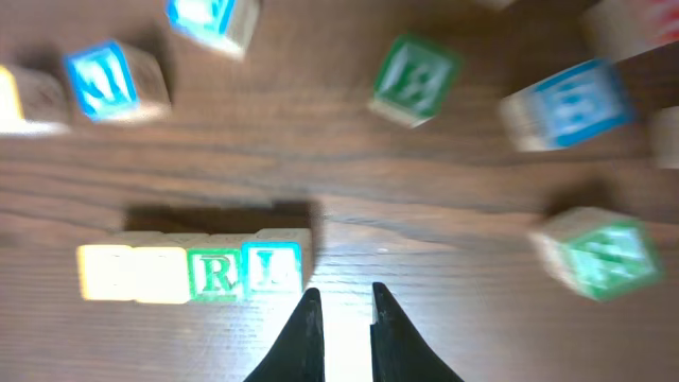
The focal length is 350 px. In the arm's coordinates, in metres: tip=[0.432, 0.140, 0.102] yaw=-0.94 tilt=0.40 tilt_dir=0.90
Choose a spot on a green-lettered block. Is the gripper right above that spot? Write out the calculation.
Green-lettered block: at (218, 275)
Where the gripper would land: (357, 243)
Error right in the picture: about -0.070 m
Error up in the picture: about -0.013 m
Picture right, in the arm's axes = (cos(yaw), sin(yaw)) = (cos(-0.94), sin(-0.94)) = (0.590, -0.808)
Picture up, in the arm's axes = (-sin(yaw), cos(yaw)) = (0.808, 0.590)
Move = error right * picture right + error up * picture up = -0.070 * (0.590, -0.808) + (-0.013) * (0.808, 0.590) = (-0.052, 0.049) m
New position = tip + move = (0.432, 0.140) + (-0.052, 0.049) = (0.380, 0.189) m
Distance to move = sqrt((-0.052)^2 + 0.049^2) = 0.071 m
Lined up (within 0.02 m)? 0.071 >= 0.02, so no
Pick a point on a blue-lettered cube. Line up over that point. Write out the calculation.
Blue-lettered cube: at (114, 70)
Where the gripper would land: (357, 243)
Error right in the picture: about -0.120 m
Error up in the picture: about 0.091 m
Picture right, in the arm's axes = (cos(yaw), sin(yaw)) = (cos(-0.94), sin(-0.94)) = (0.590, -0.808)
Picture up, in the arm's axes = (-sin(yaw), cos(yaw)) = (0.808, 0.590)
Move = error right * picture right + error up * picture up = -0.120 * (0.590, -0.808) + 0.091 * (0.808, 0.590) = (0.003, 0.151) m
New position = tip + move = (0.432, 0.140) + (0.003, 0.151) = (0.435, 0.291) m
Distance to move = sqrt(0.003^2 + 0.151^2) = 0.151 m
Already lined up (within 0.02 m)? 0.151 >= 0.02, so no
